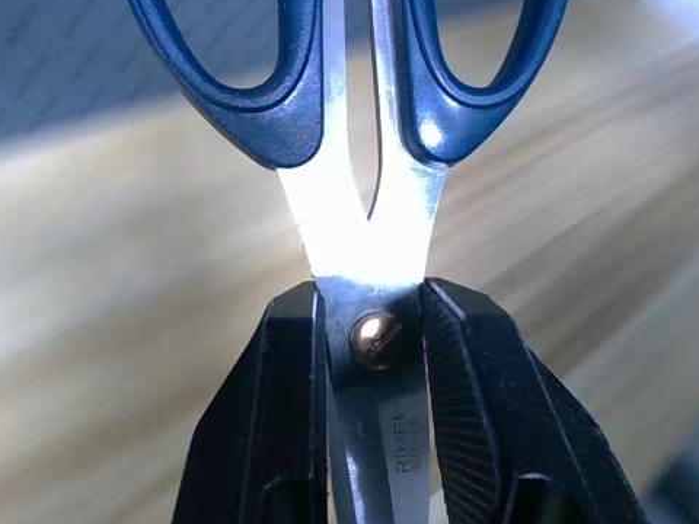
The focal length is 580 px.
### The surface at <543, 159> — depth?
15.5 in

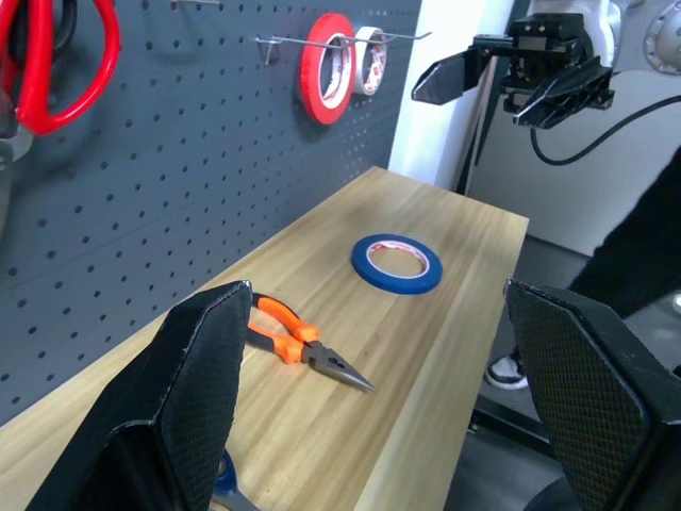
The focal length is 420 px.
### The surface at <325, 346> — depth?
14.8 in

